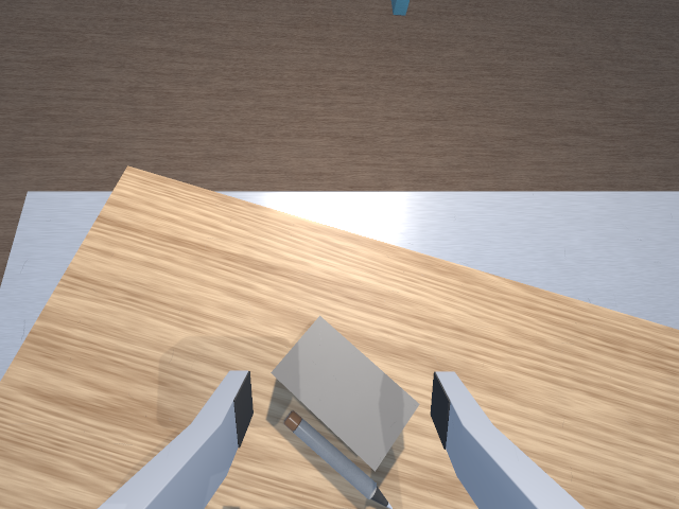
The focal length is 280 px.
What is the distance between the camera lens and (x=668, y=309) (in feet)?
0.884

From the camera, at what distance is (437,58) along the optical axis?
1181 mm

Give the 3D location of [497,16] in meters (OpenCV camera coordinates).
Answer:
(0.720, -1.089, 1.285)

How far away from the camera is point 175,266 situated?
0.785 feet

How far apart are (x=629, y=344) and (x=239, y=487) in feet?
1.146

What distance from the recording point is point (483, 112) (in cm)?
112.2

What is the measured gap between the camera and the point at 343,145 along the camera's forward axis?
3.357ft

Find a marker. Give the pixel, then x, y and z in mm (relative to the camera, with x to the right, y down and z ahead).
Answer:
(335,458), at (-3, 146, 201)

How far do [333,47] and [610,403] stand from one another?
135.9 centimetres

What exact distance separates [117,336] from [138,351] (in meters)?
0.021

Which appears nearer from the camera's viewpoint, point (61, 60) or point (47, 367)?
point (47, 367)

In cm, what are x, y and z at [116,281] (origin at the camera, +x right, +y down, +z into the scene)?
(-18.4, 2.2, 23.2)

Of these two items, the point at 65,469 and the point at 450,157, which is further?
the point at 450,157

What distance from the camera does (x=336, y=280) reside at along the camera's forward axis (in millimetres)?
248

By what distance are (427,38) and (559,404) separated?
144.7 cm

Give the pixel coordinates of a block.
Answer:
(346, 391)

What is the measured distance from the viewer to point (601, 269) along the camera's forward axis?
275 millimetres

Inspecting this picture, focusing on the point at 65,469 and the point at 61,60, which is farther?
the point at 61,60

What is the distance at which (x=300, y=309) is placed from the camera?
0.238m
